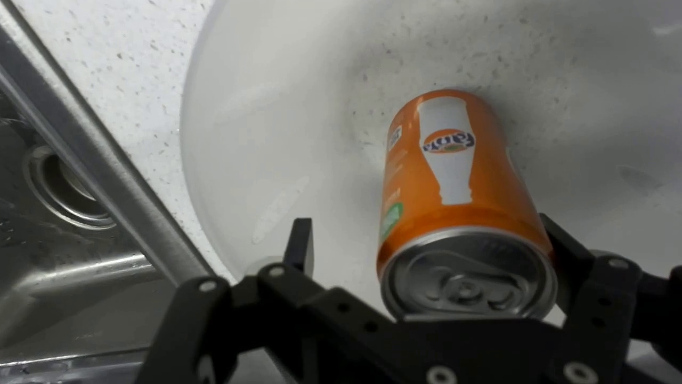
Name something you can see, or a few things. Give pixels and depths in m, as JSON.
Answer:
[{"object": "can", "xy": [452, 165], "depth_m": 0.137}, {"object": "white translucent bowl", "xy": [245, 143], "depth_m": 0.160}]

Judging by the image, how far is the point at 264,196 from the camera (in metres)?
0.178

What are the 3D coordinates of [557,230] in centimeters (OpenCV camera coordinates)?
(7.4, 1.5, 13.6)

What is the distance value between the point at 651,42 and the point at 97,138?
29.6cm

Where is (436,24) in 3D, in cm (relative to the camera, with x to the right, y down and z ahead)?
(4.2, -7.5, 17.8)

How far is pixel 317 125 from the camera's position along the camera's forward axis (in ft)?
0.677

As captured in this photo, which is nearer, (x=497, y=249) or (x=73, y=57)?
(x=497, y=249)

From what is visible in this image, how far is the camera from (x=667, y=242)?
22.8 centimetres

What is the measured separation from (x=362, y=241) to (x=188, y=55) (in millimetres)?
136

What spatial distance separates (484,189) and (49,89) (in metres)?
0.241

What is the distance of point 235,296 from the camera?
0.374 feet

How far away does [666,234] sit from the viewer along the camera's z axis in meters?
0.226

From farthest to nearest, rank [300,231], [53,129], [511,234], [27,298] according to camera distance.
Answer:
[27,298]
[53,129]
[300,231]
[511,234]

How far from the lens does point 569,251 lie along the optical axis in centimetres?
12.3

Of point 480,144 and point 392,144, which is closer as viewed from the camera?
point 480,144

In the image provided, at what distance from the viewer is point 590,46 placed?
0.175 metres

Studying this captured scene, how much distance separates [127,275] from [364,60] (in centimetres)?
43.3

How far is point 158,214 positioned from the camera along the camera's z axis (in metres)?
0.269
